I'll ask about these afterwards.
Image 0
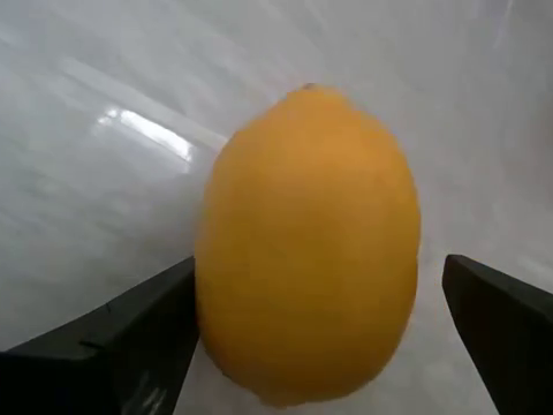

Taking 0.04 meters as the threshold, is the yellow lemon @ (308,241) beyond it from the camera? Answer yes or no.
yes
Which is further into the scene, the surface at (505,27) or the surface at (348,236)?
surface at (505,27)
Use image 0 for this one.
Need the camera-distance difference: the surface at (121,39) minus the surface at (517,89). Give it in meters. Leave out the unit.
-0.028
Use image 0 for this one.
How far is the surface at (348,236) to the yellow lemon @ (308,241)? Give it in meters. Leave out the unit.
0.008
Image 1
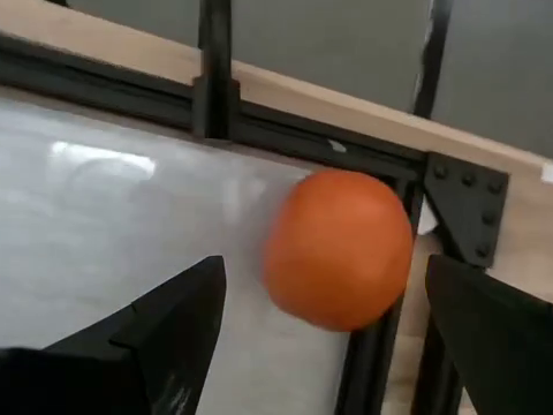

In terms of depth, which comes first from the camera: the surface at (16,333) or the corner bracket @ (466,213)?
surface at (16,333)
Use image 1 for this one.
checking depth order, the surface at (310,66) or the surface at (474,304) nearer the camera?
surface at (474,304)
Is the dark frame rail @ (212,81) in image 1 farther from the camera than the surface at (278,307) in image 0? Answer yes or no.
yes
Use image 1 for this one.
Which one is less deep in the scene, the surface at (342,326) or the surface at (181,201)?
surface at (342,326)
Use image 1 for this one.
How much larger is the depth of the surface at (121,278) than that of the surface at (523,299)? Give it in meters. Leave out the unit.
0.126
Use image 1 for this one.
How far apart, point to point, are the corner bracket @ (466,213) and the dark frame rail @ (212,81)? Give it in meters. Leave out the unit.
0.166
